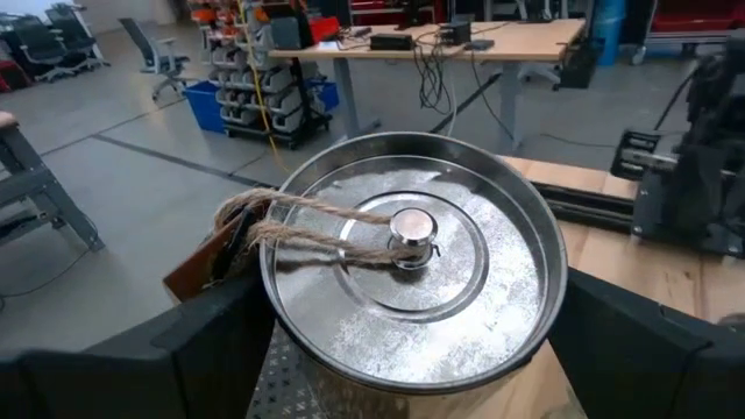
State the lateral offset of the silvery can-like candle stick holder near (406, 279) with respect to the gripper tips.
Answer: 0.2 cm to the left
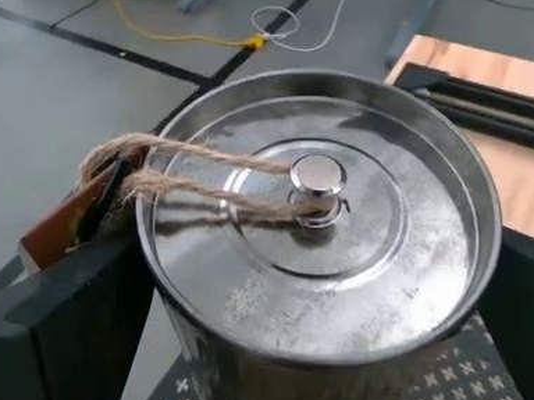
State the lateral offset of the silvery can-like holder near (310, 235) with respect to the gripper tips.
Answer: 0.2 cm to the left
